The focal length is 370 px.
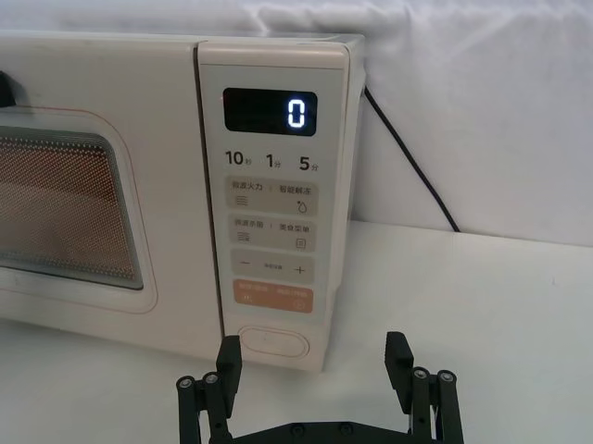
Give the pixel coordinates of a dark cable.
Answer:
[408, 153]

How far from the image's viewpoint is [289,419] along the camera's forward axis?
0.28 meters

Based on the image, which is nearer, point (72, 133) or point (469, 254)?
point (72, 133)

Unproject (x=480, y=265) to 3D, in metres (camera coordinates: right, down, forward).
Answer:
(0.234, 0.051, 0.461)

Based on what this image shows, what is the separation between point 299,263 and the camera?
0.24m

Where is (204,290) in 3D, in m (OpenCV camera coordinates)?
(-0.069, 0.050, 0.276)

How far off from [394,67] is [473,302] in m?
0.29

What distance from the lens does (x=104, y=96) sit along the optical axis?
0.22m

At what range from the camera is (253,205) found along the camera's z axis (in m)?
0.23

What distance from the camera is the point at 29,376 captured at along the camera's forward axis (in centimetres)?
30.4

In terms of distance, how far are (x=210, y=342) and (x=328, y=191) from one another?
0.17 metres

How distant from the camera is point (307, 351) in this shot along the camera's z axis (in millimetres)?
286

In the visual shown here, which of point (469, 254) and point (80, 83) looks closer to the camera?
point (80, 83)

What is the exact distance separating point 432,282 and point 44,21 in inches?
24.96

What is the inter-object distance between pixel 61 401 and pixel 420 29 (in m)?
0.51

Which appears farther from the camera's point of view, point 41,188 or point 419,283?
point 419,283

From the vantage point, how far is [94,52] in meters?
0.20

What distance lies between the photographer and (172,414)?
27.9 centimetres

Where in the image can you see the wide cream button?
[274,342]
